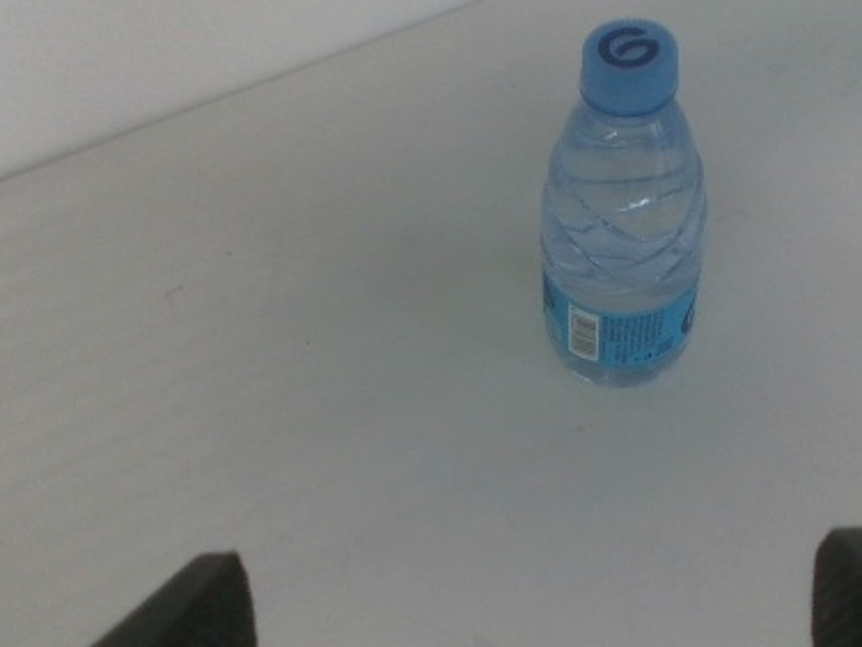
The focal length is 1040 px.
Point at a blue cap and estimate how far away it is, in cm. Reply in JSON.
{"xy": [631, 51], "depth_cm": 33.1}
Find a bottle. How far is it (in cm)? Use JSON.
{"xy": [627, 189], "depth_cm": 35.7}
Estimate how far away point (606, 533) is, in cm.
41.4
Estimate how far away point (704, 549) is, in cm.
40.6
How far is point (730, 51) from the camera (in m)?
0.58
